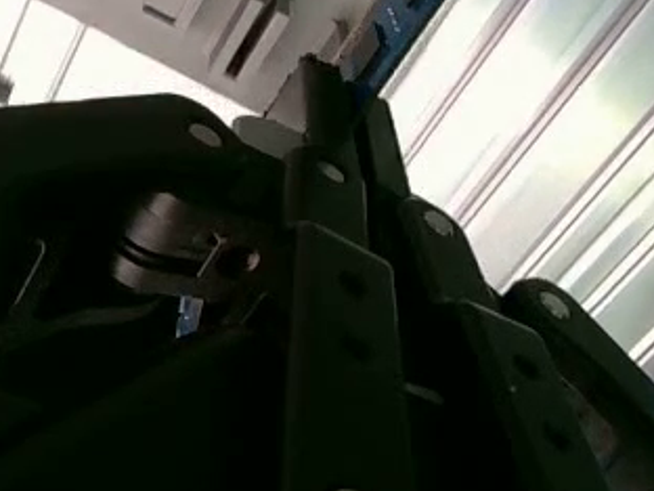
How far is pixel 617,460 from where the picture was taken, in inches?
=> 4.3 inches.
What's the z-distance of pixel 131,422 from the camera, in inches?
=> 2.9 inches.
Give me the difference in range between pixel 652,466 and pixel 294,408, the first being farther. Give it in inches.
=> 1.3 inches.
Between pixel 309,1 and pixel 45,481, which is at greater depth?
=> Pixel 309,1.
